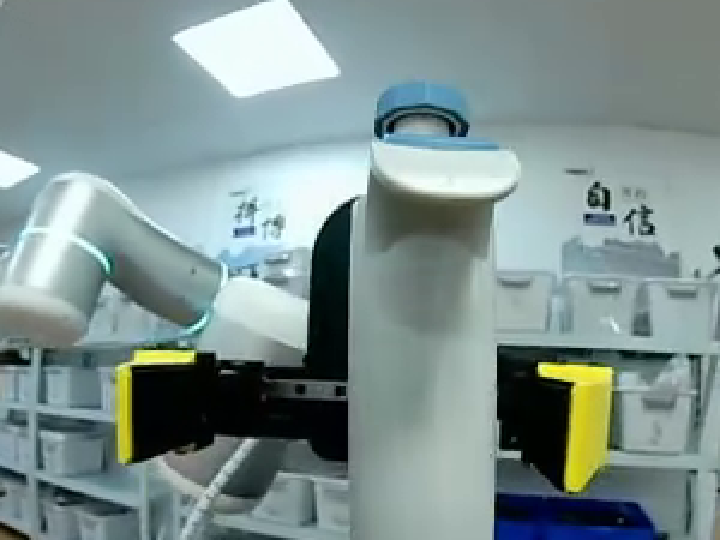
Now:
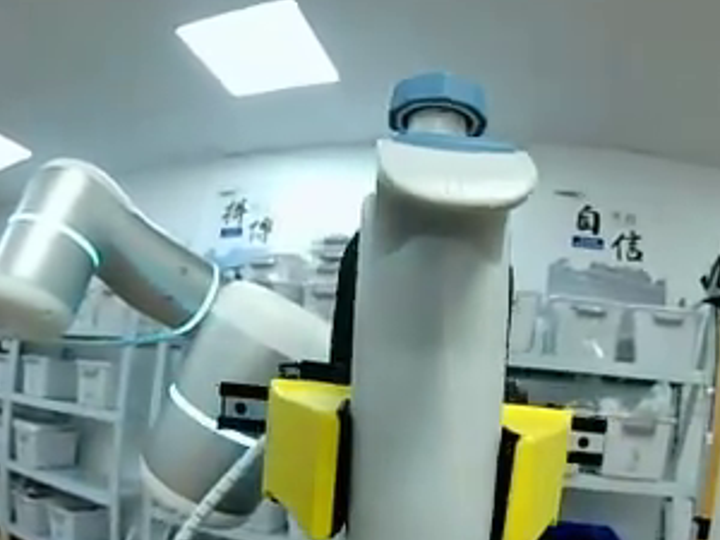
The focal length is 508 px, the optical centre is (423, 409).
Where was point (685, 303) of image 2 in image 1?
[699, 274]
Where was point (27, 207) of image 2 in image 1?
[37, 221]
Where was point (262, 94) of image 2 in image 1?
[264, 94]
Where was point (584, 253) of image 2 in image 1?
[596, 229]
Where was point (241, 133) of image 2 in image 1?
[246, 133]
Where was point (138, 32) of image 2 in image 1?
[136, 44]
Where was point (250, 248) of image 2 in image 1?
[264, 245]
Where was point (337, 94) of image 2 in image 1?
[339, 89]
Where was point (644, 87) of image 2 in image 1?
[643, 61]
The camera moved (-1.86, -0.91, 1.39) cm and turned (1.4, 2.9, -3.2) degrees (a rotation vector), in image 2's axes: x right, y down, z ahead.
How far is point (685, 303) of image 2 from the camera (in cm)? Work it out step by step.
Same point in image 1: (699, 274)
Lens distortion: too large to triangulate
Depth ≈ 220.4 cm
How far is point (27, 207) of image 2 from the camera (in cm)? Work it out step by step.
Same point in image 1: (37, 221)
Lens distortion: too large to triangulate
Depth ≈ 36.7 cm
